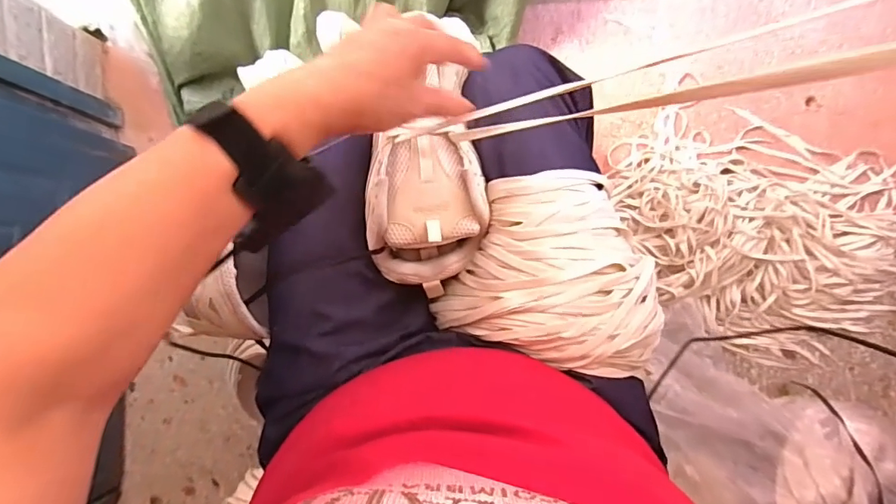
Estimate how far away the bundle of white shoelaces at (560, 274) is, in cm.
40.8
